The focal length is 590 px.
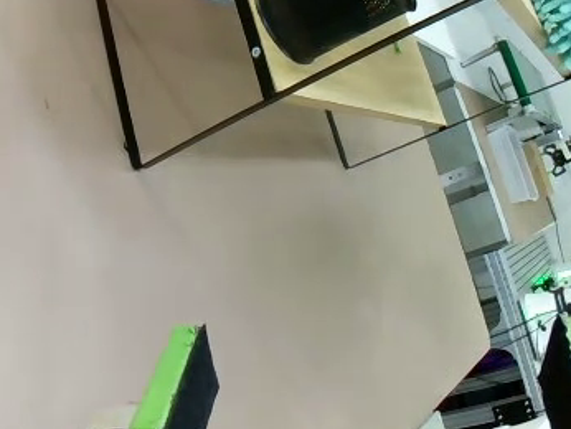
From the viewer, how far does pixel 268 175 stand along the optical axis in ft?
2.548

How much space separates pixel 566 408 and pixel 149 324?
0.433m

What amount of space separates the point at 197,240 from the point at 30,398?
25.9 cm

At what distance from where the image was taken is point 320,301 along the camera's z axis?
0.769m

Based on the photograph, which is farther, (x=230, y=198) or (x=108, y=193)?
(x=230, y=198)

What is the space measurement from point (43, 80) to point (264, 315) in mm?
338

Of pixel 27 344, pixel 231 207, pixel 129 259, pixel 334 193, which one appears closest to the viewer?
pixel 27 344

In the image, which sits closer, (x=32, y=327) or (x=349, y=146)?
(x=32, y=327)

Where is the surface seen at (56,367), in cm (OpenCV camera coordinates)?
(-16.9, 11.3, 40.8)

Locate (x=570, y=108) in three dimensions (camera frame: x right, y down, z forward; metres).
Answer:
(1.443, -0.535, 2.754)

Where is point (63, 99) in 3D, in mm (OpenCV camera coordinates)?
(-201, -102, 506)

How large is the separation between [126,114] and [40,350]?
25.7 cm

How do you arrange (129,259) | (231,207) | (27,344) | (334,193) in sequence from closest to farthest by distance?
1. (27,344)
2. (129,259)
3. (231,207)
4. (334,193)

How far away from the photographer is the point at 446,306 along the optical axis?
3.690ft

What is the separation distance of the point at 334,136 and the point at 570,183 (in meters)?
2.166

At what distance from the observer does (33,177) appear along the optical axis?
45.2 centimetres

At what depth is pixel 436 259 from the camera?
110.4 centimetres

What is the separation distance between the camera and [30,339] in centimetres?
39.9

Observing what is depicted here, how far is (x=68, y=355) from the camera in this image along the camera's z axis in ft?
1.379

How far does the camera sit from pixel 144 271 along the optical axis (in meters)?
0.522

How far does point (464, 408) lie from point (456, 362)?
0.948m

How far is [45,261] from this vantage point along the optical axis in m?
0.434
